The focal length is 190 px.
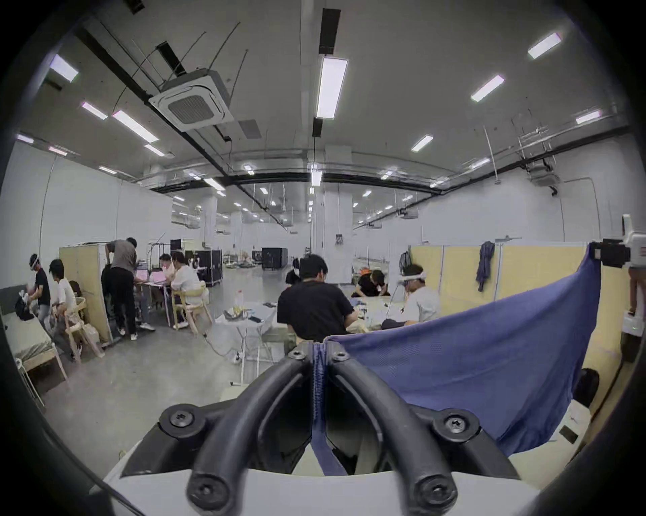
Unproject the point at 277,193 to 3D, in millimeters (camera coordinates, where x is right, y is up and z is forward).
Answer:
(-1939, 2799, 7687)

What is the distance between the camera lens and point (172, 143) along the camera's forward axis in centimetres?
451.6

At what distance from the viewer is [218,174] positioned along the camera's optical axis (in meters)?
5.664

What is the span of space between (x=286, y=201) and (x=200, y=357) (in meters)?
7.038

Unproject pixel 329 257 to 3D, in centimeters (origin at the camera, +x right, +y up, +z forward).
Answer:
(20.2, 6.6, 663.9)

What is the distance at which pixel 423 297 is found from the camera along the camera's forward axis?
1493mm

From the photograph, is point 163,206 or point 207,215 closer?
point 163,206

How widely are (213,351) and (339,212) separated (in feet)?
18.984

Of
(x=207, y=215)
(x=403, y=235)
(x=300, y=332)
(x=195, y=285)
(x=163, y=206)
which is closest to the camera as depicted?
(x=300, y=332)

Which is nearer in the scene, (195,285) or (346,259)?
(195,285)

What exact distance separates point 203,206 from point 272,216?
301.2cm

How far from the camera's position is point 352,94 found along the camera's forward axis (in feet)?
11.960

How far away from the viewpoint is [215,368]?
168.3 centimetres

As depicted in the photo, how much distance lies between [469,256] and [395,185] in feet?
16.757

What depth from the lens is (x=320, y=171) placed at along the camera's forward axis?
4930 millimetres

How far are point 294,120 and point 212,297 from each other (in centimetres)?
561.8

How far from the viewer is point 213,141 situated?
527.5 centimetres

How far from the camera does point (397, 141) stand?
5.728m

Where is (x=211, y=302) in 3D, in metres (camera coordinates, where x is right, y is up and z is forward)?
(-2.731, -1.063, 4.092)

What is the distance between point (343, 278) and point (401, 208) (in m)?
4.784

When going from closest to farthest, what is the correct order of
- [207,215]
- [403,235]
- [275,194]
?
1. [403,235]
2. [207,215]
3. [275,194]

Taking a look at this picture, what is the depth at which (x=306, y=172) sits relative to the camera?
6094 mm

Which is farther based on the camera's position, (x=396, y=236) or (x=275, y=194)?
(x=275, y=194)
